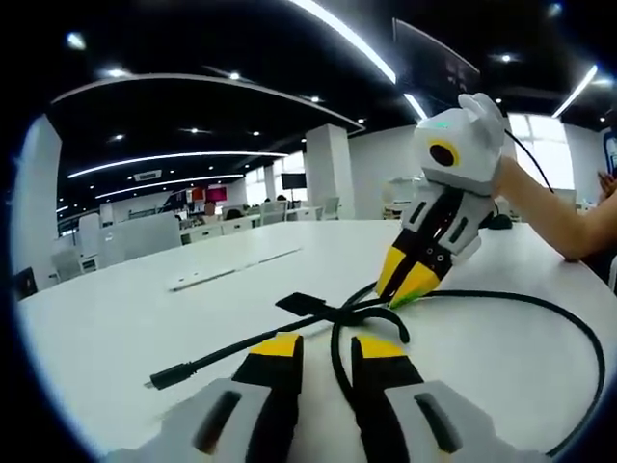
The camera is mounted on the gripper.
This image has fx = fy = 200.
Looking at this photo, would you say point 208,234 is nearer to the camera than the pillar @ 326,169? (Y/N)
Y
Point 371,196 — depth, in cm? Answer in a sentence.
From the lens, point 371,196 is about 483.2 centimetres away.
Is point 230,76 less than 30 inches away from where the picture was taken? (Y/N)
N
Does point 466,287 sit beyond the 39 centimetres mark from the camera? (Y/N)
N
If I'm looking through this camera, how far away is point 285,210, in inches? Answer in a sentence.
The z-distance from the camera to point 285,210 is 110.2 inches.
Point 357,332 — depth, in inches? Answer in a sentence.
In camera coordinates, point 357,332 has a depth of 5.8 inches.
